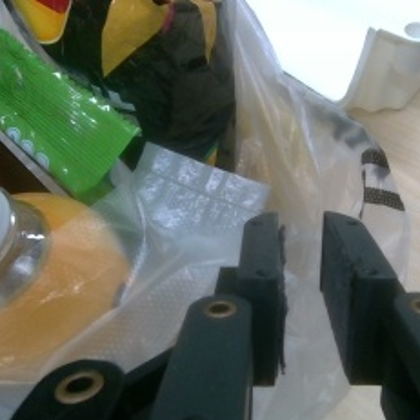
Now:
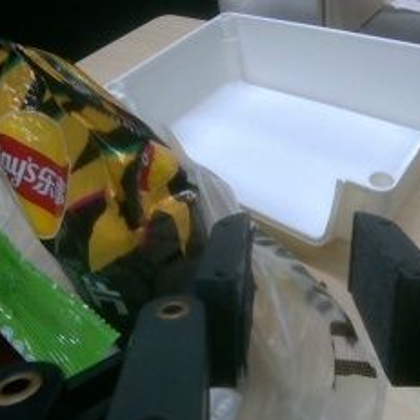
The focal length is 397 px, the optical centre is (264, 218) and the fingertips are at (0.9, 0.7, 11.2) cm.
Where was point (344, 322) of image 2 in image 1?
[377, 151]
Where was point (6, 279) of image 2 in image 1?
[8, 74]
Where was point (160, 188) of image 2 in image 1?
out of view
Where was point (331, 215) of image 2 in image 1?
[356, 73]
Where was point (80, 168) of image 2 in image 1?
out of view
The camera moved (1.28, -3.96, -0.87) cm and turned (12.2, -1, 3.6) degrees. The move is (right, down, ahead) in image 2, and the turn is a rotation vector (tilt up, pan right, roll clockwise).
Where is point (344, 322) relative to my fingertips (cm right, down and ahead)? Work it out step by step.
Same point in image 1: (377, 151)
Lens distortion: small
With the camera's turn undone = (377, 151) rotated by (-12.2, 1, -3.6) degrees = (381, 229)
Parallax in y = 229 − 322 = -93 px
Pixels from centre = 229 − 218 = 11 px
Depth = (focal length × move down − pixels from centre × move ahead) ÷ parallax = (397 × (-3.96) − 11 × (-0.87)) ÷ (-93) = (-1572.12 − (-9.57)) ÷ (-93) = -1562.55 ÷ (-93) = 16.8 cm
Right of the camera = (x − centre x) × depth ÷ focal length = (344 − 264) × 16.8 ÷ 397 = 3.4 cm
Down from the camera = (y − centre y) × depth ÷ focal length = (322 − 218) × 16.8 ÷ 397 = 4.4 cm
Offset = (right, down, depth) − fingertips = (3.4, 4.4, 16.8) − (0.9, 0.7, 11.2) = (2.5, 3.7, 5.6) cm
If I closed now, would that point be between the fingertips? no
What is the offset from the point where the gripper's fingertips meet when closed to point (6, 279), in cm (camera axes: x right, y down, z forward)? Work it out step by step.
Same point in image 1: (8, 74)
Lens distortion: small
With the camera's turn undone = (8, 74) rotated by (-12.2, 1, -3.6) degrees = (24, 180)
Parallax in y = 180 − 279 = -99 px
Pixels from centre = 180 − 218 = -38 px
Depth = (focal length × move down − pixels from centre × move ahead) ÷ parallax = (397 × (-3.96) − (-38) × (-0.87)) ÷ (-99) = (-1572.12 − 33.06) ÷ (-99) = -1605.18 ÷ (-99) = 16.2 cm
Right of the camera ≈ -10.7 cm
Down from the camera ≈ 2.5 cm
Offset = (right, down, depth) − fingertips = (-10.7, 2.5, 16.2) − (0.9, 0.7, 11.2) = (-11.6, 1.8, 5.0) cm
If I closed now, would that point be between the fingertips? no
